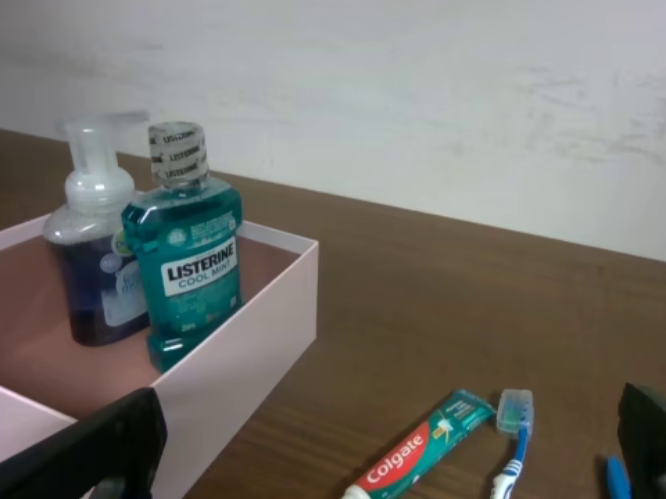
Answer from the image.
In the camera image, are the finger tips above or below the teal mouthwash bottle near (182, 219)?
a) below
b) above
a
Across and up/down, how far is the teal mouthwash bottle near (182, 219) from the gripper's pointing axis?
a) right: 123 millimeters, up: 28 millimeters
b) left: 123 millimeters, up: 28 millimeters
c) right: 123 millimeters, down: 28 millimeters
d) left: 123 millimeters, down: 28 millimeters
d
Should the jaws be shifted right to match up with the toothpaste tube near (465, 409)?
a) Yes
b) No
a
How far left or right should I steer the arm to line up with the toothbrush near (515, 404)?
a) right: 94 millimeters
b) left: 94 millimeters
a
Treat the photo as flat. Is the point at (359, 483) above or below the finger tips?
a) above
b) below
b
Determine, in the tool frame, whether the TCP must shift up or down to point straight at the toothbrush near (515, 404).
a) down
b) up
a
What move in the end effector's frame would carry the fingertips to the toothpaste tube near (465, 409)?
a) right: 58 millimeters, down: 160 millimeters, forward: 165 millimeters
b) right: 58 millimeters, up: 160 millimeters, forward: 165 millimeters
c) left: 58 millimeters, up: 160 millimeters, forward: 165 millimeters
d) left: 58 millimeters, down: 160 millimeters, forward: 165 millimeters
a
